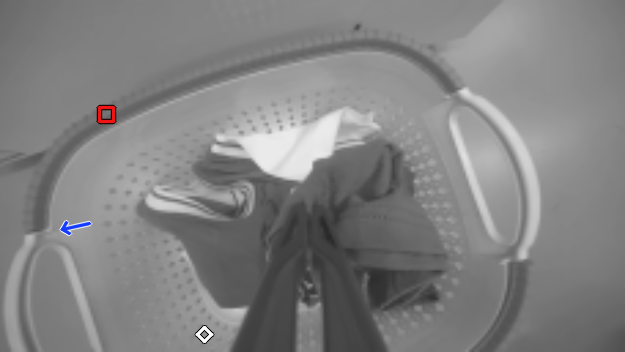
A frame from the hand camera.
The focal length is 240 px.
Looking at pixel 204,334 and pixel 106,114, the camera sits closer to pixel 106,114.
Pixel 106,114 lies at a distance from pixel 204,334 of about 7.7 in.
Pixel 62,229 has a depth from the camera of 5.9 in.
